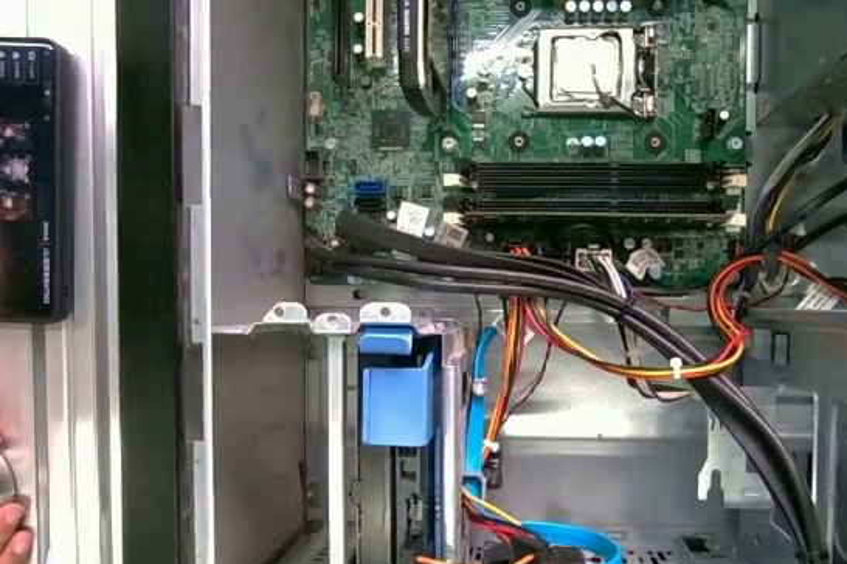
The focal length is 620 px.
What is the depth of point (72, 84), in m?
0.364
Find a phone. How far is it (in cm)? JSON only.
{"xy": [36, 206], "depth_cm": 35.7}
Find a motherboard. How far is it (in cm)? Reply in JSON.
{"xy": [543, 101], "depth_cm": 33.4}
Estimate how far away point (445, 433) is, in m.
0.215
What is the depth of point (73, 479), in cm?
37.6
